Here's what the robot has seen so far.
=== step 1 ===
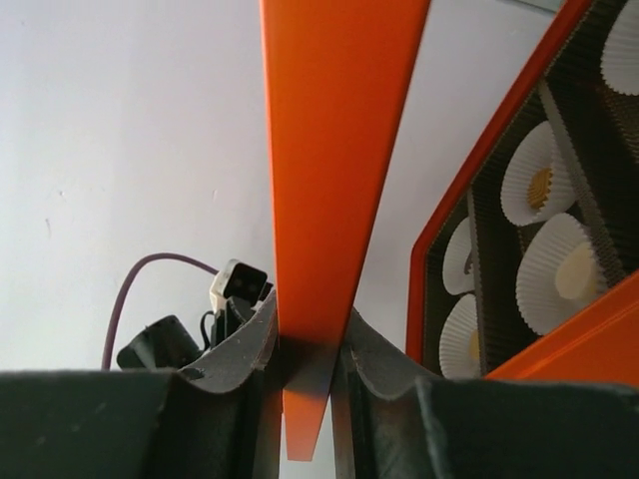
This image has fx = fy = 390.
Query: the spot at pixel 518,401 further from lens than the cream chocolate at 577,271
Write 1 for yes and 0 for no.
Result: 0
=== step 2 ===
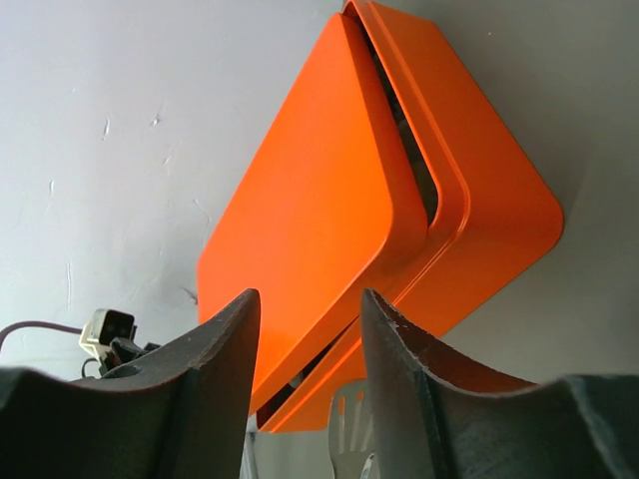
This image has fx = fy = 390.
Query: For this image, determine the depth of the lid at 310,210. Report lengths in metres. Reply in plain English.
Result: About 0.215 m from the camera.
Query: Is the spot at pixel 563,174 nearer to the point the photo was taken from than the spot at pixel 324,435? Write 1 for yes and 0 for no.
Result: 1
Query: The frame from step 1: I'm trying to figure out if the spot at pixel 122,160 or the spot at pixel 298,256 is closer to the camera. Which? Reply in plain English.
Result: The closer one is the spot at pixel 298,256.
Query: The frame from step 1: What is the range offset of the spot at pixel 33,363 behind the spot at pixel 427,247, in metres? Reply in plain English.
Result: About 0.160 m further away.
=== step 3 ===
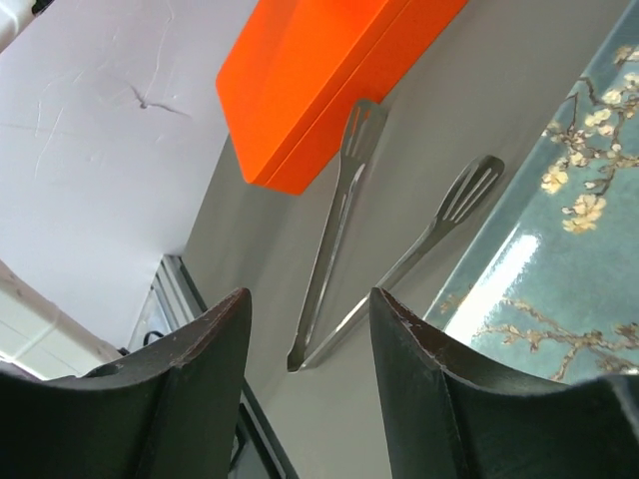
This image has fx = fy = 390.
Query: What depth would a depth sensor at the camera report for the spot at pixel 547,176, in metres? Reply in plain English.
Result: The spot at pixel 547,176 sits about 0.255 m away.
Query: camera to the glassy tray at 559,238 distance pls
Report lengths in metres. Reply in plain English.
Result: It's about 0.244 m away.
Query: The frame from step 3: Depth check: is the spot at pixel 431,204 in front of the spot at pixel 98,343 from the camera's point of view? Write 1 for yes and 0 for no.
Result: 1
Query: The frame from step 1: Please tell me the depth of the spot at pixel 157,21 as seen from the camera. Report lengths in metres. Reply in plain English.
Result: Close to 0.455 m.
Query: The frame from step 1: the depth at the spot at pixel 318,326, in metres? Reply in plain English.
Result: It's 0.091 m away.
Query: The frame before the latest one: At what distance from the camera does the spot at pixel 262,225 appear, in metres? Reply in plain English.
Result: Roughly 0.291 m.
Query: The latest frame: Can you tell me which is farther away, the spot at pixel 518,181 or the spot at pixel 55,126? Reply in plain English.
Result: It would be the spot at pixel 55,126.
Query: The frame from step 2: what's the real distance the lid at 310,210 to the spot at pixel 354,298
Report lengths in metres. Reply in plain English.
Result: Just about 0.064 m.
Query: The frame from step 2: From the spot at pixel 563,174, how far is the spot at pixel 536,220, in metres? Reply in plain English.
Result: roughly 0.028 m
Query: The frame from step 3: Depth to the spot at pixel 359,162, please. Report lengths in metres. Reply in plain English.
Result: Around 0.383 m.
